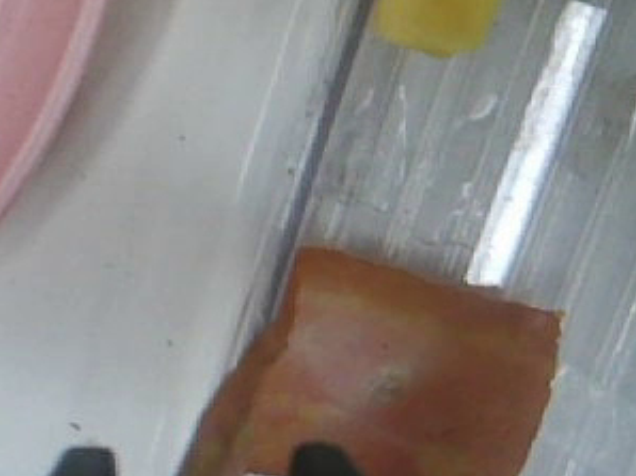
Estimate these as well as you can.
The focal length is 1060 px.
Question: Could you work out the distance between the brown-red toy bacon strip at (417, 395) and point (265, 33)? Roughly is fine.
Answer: Looks like 0.07 m.

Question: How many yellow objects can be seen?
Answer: There is one yellow object, at the top of the photo.

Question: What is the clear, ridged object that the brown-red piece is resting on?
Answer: It looks like a clear plastic tray or container.

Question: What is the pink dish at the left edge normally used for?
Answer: It is normally used for holding or serving food.

